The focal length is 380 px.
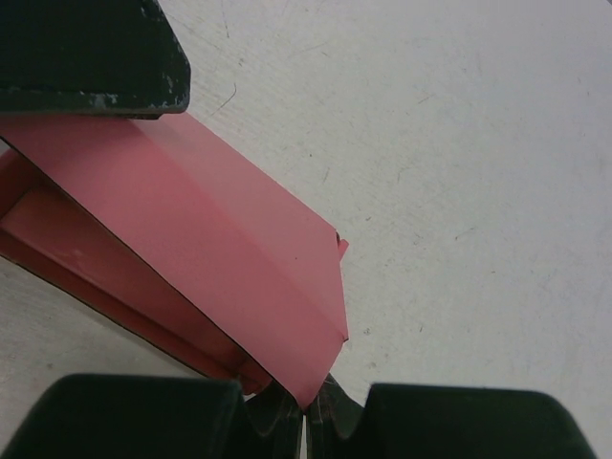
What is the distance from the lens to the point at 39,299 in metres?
0.142

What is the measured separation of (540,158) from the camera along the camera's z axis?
31.0 centimetres

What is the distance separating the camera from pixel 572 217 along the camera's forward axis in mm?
310

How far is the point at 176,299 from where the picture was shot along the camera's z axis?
0.149m

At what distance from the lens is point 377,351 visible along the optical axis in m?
0.200

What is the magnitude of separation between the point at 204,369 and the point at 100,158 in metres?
0.093

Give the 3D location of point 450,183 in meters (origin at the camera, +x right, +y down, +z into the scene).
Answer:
(0.100, -0.031, 0.255)

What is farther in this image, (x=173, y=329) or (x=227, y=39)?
(x=227, y=39)

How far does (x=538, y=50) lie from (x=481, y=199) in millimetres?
195

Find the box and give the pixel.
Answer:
(202, 220)

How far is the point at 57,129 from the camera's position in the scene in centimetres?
9.3

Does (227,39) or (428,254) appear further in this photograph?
(428,254)

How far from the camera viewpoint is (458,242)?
245mm

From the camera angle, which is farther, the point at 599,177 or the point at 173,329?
the point at 599,177

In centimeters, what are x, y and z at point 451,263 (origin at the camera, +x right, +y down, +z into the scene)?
(9.4, 2.2, 23.8)

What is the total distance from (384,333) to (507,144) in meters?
0.191

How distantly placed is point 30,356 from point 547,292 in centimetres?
31.1

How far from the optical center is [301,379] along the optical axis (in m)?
0.103
